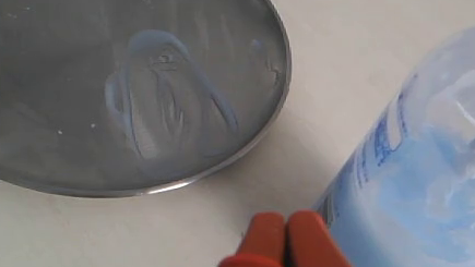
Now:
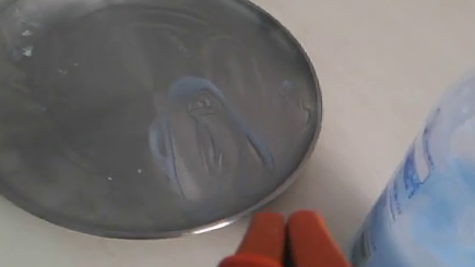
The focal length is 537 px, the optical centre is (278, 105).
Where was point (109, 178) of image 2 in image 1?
[60, 131]
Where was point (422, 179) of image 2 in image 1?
[393, 146]
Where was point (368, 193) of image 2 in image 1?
[332, 159]
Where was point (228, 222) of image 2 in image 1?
[187, 183]
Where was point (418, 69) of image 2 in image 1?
[390, 36]
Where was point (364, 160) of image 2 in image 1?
[330, 126]
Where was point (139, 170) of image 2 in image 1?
[93, 125]
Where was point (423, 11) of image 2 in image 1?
out of view
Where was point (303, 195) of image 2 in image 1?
[264, 159]
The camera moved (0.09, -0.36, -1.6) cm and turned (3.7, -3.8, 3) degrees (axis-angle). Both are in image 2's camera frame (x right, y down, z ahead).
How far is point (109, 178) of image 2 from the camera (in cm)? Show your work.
Same point in image 1: (60, 131)
Lens distortion: small
Without the rotation = (60, 131) rotated by (-3.7, 3.8, -3) degrees = (102, 175)
Disparity in x = 102 − 109 = -7 px, too small to triangulate
Depth ≈ 35.0 cm
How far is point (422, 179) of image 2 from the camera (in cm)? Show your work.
Same point in image 1: (393, 146)
Lens distortion: small
Without the rotation = (393, 146) rotated by (-3.7, 3.8, -3) degrees = (435, 175)
Disparity in x = 435 − 422 = 13 px
Pixels from centre = 435 − 278 = 157 px
Depth = (focal length × move right − pixels from centre × move ahead) / disparity = (537 × 0.09 − 157 × (-1.6)) / 13 = (48.33 − (-251.2)) / 13 = 299.53 / 13 = 23.0 cm
